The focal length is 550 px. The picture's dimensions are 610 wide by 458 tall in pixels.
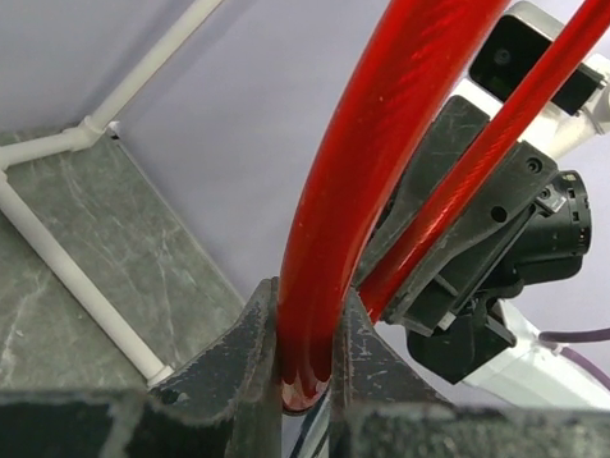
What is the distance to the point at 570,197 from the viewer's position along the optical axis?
32.5 centimetres

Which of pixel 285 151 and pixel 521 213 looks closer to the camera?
pixel 521 213

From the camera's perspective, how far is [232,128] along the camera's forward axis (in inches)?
35.25

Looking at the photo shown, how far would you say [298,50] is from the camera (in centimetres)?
82.0

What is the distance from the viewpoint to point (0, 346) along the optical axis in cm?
58.9

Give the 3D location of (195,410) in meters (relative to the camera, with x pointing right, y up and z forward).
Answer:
(-0.014, -0.023, 0.071)

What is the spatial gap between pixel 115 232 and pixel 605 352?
2.432ft

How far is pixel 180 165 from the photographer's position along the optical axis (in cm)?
94.8

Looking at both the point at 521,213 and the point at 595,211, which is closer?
the point at 521,213

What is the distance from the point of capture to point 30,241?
0.678 meters

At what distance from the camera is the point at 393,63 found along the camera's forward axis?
0.074 meters

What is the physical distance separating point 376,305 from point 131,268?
643 millimetres

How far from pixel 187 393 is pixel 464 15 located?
2.47 inches

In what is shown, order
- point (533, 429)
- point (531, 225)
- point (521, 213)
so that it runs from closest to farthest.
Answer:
point (533, 429), point (521, 213), point (531, 225)

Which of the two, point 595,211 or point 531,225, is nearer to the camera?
point 531,225

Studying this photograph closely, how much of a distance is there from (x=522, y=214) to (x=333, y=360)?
182 millimetres

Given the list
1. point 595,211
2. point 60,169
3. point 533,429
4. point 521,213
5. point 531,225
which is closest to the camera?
point 533,429

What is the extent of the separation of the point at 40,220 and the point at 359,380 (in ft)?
2.379

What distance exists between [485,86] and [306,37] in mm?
577

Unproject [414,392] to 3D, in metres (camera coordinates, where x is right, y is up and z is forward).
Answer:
(0.016, -0.023, 0.077)

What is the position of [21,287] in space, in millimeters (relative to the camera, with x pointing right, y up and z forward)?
(-321, -66, 645)

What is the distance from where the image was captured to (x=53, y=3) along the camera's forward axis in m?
0.629

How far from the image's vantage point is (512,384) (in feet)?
1.311
